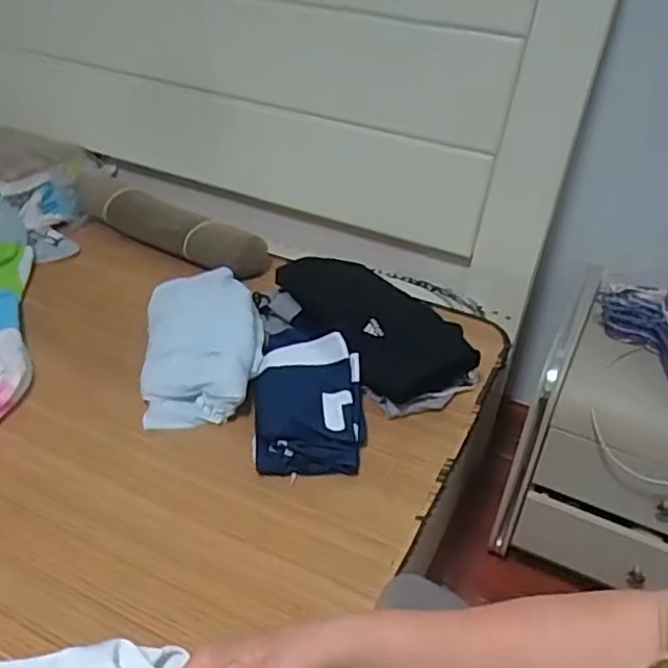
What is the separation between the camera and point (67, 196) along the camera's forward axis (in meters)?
1.410

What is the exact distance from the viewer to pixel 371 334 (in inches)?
40.40

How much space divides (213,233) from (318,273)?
8.37 inches

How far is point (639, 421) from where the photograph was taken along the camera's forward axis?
1.030 meters

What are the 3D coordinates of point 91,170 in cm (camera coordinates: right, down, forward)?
(-52.8, -35.6, 141.3)

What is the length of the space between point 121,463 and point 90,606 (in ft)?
0.697

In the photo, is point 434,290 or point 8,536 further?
point 434,290

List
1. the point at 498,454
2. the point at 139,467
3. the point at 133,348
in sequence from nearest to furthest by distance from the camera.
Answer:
1. the point at 139,467
2. the point at 133,348
3. the point at 498,454

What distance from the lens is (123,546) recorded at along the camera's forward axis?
75.4 cm

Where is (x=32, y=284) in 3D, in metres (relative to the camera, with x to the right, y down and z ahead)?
(-0.564, -0.093, 1.218)

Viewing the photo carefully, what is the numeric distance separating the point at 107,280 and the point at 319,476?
63.7 centimetres

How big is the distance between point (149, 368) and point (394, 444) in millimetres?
371

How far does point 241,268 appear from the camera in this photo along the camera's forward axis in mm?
1247

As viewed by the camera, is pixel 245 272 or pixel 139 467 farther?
pixel 245 272

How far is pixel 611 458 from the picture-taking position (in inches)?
40.20

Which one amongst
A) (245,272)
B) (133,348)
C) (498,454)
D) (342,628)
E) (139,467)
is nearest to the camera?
(342,628)

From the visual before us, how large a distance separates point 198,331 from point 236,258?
27.6 centimetres

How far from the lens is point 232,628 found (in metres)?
0.674

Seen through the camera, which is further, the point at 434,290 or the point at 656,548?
the point at 434,290

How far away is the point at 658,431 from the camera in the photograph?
1.022 meters

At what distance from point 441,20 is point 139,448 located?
33.80 inches

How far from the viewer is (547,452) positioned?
108.3 cm

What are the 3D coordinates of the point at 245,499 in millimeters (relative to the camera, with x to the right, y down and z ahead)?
(-113, 211, 827)
